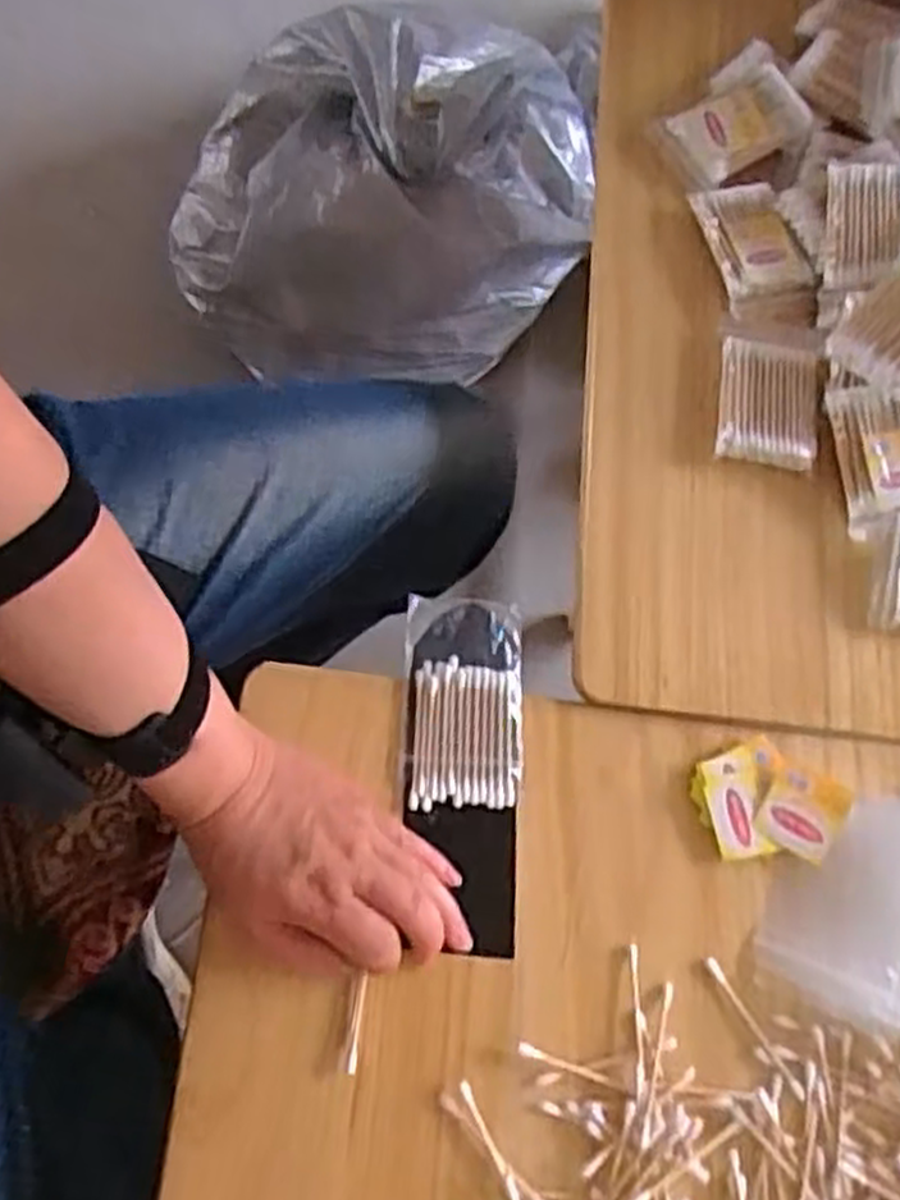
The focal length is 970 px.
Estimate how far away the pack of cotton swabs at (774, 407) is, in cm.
59.0
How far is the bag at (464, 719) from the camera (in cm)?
53.2
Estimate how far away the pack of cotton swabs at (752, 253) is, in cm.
62.3
